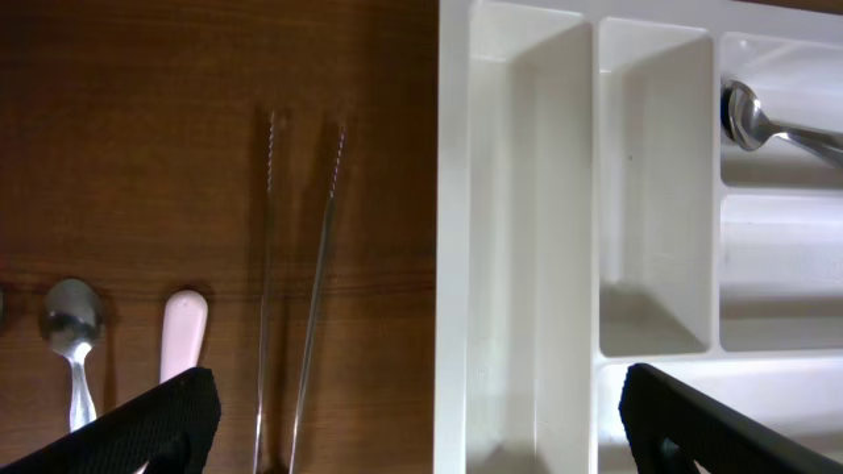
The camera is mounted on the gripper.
If a scanner bar swept this photo starting at its right side, which would it pass over sooner, the spoon located at (71,317) or the thin metal utensil located at (340,146)?
Answer: The thin metal utensil
Taking image rows numbered from the bottom, is the row of the spoon located at (71,317) minus the row of the thin metal utensil located at (340,146) positive or negative?
Answer: Negative
To move the spoon located at (71,317) toward the middle of the image, do I slide it left or right?
Answer: Right
If the thin metal utensil located at (340,146) were slid right in the camera's view with the gripper held still, would the two get closer?
Answer: Yes
